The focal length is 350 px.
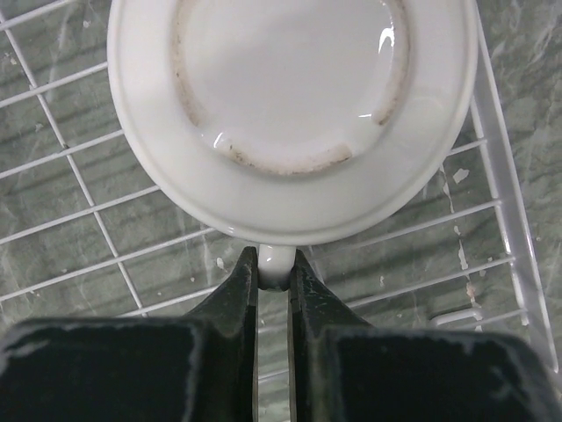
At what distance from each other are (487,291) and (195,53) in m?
0.203

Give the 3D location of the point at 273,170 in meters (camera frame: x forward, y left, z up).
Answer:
(0.100, 0.002, 0.012)

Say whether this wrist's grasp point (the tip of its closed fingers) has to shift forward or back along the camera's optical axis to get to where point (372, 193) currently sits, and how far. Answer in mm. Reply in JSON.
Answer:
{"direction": "back", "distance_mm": 47}

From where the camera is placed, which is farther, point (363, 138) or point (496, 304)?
point (496, 304)

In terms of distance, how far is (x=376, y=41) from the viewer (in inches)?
3.76

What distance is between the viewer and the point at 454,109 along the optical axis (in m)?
0.096

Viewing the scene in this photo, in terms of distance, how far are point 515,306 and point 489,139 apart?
4.01 inches

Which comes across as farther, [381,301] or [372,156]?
[381,301]

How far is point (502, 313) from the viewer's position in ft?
0.672

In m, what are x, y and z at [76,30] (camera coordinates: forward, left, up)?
(0.177, 0.106, 0.095)

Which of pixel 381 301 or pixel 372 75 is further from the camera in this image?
pixel 381 301

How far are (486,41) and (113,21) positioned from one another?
17.4 centimetres

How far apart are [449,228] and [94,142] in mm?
205

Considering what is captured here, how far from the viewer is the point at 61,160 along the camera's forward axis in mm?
192

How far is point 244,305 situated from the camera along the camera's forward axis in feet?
0.282

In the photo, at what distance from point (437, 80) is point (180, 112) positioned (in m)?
0.073

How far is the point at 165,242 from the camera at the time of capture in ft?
0.659

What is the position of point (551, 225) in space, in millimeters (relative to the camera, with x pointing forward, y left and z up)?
(193, -154, -7)

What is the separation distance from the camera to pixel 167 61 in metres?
0.097

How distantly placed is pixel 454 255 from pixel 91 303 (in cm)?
22.0

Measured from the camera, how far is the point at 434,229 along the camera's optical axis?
19.5cm

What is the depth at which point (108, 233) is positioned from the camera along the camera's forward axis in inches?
7.90

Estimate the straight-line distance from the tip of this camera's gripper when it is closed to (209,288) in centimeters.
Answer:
7.7

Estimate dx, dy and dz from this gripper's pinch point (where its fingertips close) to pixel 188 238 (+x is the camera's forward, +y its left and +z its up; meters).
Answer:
(0.051, 0.055, 0.004)

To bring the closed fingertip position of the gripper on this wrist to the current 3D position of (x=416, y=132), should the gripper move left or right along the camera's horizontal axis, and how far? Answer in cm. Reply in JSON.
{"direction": "right", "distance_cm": 3.8}
